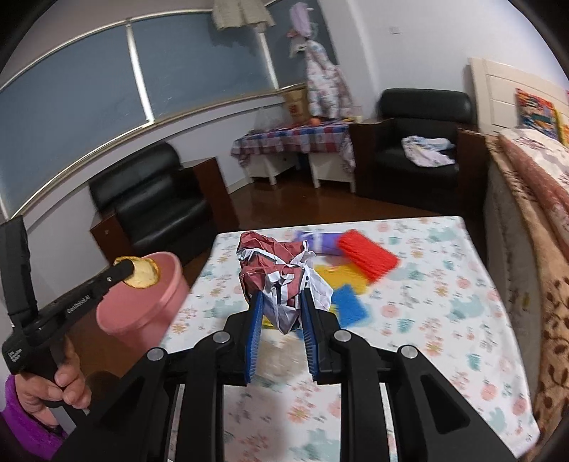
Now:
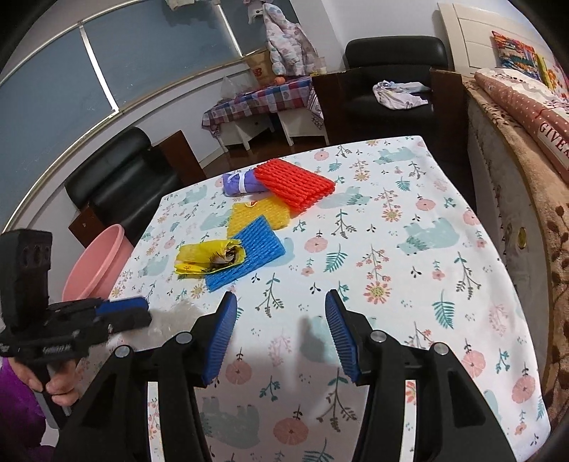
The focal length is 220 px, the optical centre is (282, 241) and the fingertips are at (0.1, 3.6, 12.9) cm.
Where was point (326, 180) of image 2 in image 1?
[392, 255]
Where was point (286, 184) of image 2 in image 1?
[364, 257]
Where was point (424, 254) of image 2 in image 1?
[462, 322]
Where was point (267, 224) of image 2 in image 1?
[352, 291]
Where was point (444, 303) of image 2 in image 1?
[473, 355]
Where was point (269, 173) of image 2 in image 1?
[350, 245]
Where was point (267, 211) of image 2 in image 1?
[350, 279]
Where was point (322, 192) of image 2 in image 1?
[390, 266]
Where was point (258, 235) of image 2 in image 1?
[347, 299]
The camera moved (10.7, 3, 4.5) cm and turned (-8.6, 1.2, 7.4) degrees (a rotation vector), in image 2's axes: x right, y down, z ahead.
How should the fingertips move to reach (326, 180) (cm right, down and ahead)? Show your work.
In image 1: (392, 255)
Lens distortion: too large to triangulate
Estimated depth ~ 25.5 cm
Right of the camera ~ 5.3 cm
Down from the camera ~ -7.3 cm
From the fingertips = (right, down, depth) - fingertips = (5.3, -7.3, 25.5) - (0.1, 3.6, 12.9) = (5.2, -10.9, 12.6) cm
Between the fingers? no
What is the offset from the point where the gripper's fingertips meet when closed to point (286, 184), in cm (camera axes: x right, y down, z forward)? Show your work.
In image 1: (364, 257)
Lens distortion: too large to triangulate
Estimated depth ~ 24.9 cm
Right of the camera = (x - centre x) * depth / focal length = (286 - 282) * 24.9 / 220 = 0.5 cm
Down from the camera = (y - centre y) * depth / focal length = (184 - 241) * 24.9 / 220 = -6.5 cm
From the fingertips = (right, down, depth) - fingertips = (0.5, -6.5, 24.9) - (0.1, 3.6, 12.9) = (0.4, -10.1, 12.0) cm
Between the fingers? no
